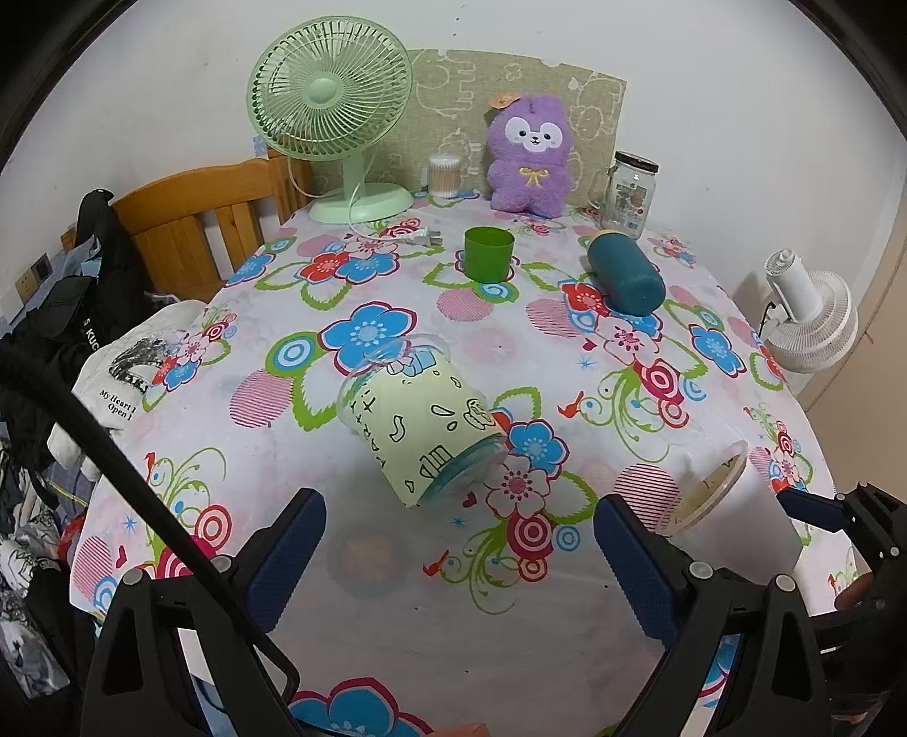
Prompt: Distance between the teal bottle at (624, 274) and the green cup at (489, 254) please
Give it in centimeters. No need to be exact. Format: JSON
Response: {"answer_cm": 14}

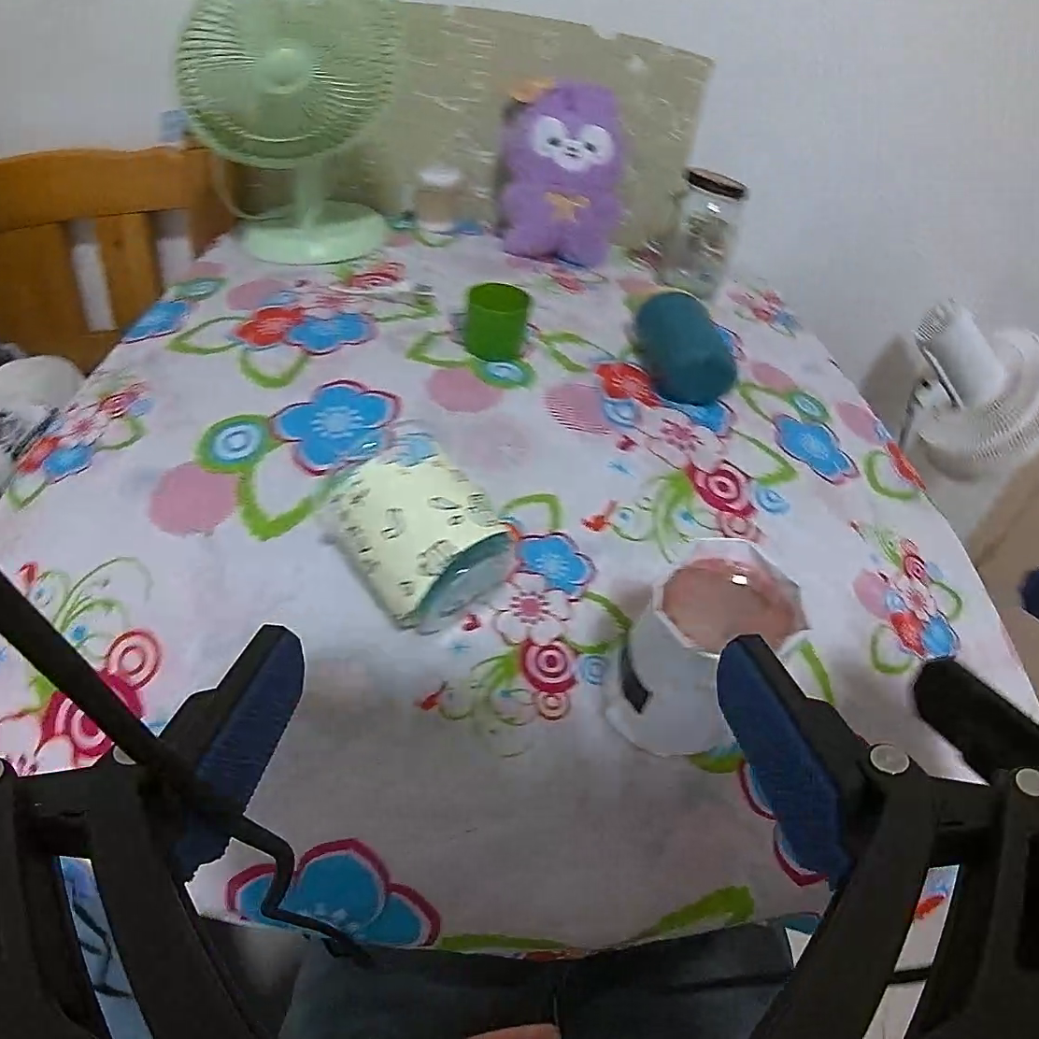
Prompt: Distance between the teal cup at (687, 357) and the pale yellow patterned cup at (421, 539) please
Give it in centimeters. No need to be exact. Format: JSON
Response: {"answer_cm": 27}

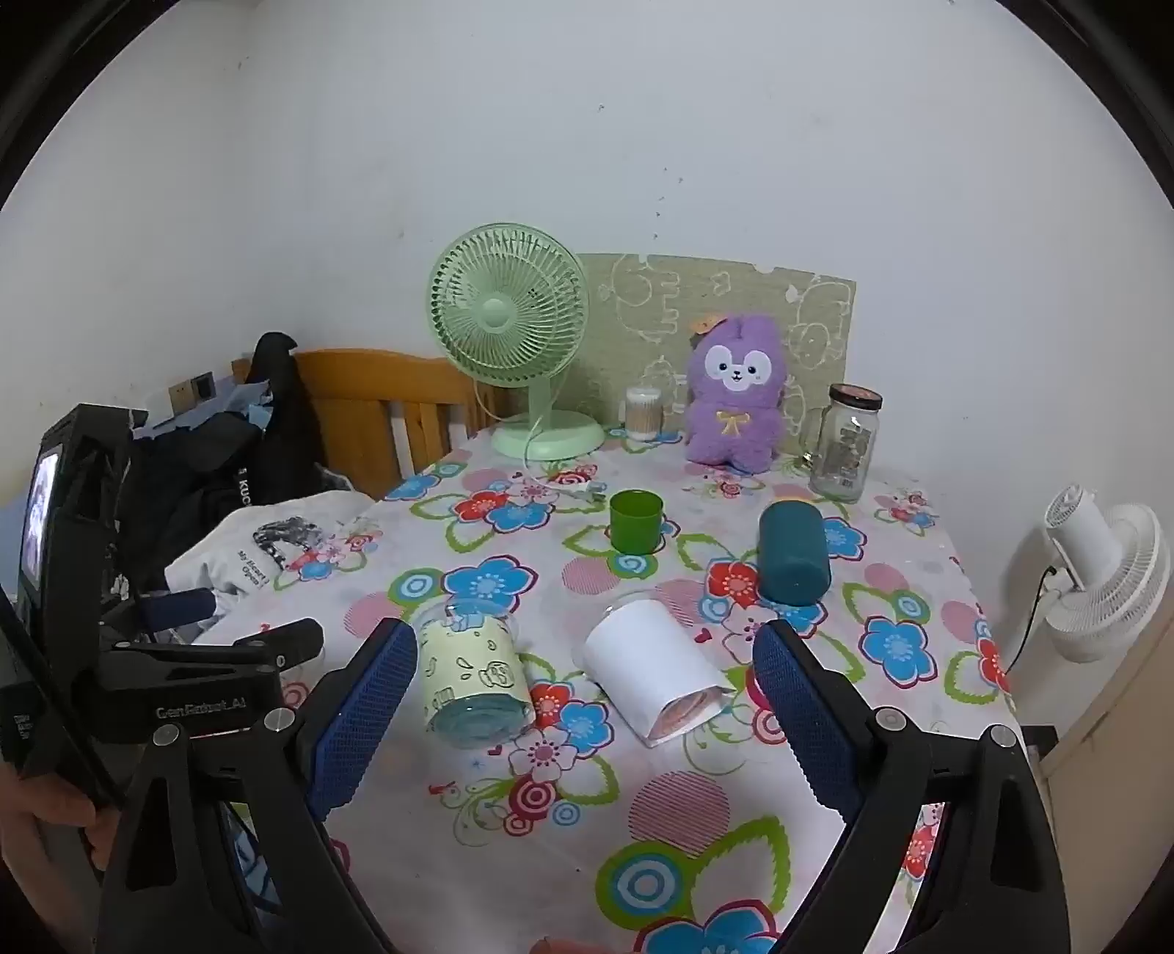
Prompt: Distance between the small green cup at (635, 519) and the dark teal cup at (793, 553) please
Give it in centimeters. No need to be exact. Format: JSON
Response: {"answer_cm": 15}

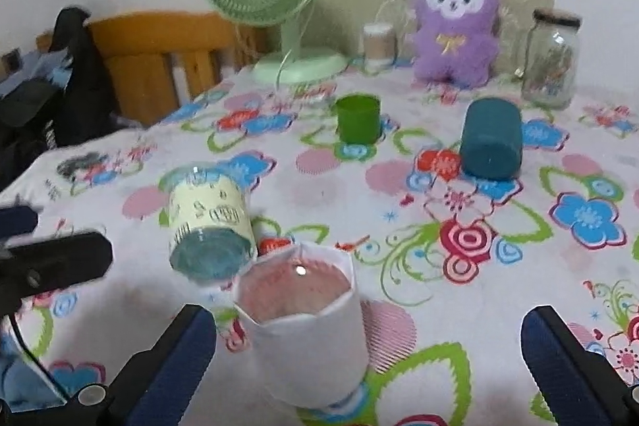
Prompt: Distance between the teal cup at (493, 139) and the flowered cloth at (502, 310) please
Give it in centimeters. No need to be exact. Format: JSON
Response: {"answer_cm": 18}

